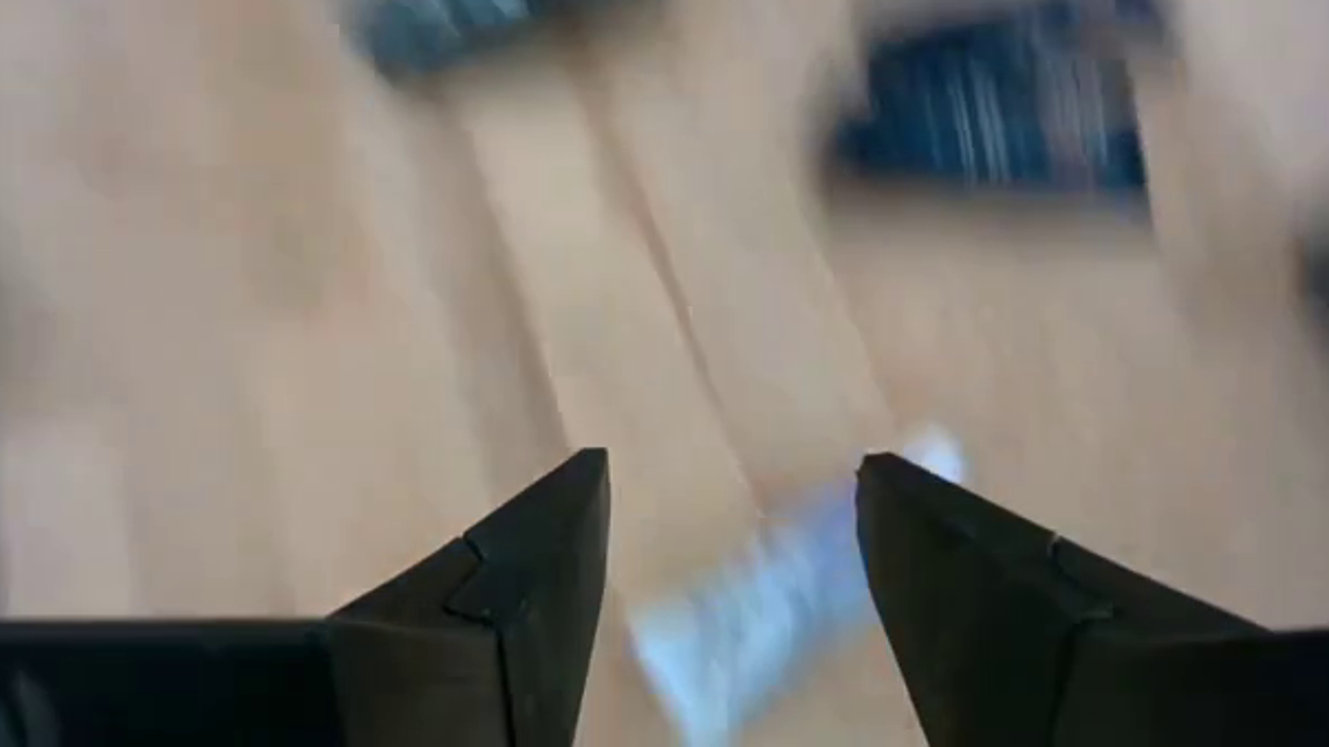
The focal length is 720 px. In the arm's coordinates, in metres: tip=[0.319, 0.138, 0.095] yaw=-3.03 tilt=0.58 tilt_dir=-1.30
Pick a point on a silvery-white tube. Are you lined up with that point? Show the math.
Silvery-white tube: pixel (779, 582)
Spot straight below the gripper: (733, 491)
Gap right in the picture ≈ 0.011 m
Gap up in the picture ≈ -0.024 m
Picture right, in the arm's axes = (cos(yaw), sin(yaw)) = (cos(-3.03), sin(-3.03)) = (-0.994, -0.111)
Picture up, in the arm's axes = (-sin(yaw), cos(yaw)) = (0.111, -0.994)
Move = gap right × picture right + gap up × picture up = 0.011 × (-0.994, -0.111) + (-0.024) × (0.111, -0.994) = (-0.014, 0.023) m
Target = tip + move = (0.319, 0.138) + (-0.014, 0.023) = (0.305, 0.161) m
Distance to move = √((-0.014)² + 0.023²) = 0.027 m
Lined up (within 0.02 m)? 0.027 ≥ 0.02, so no
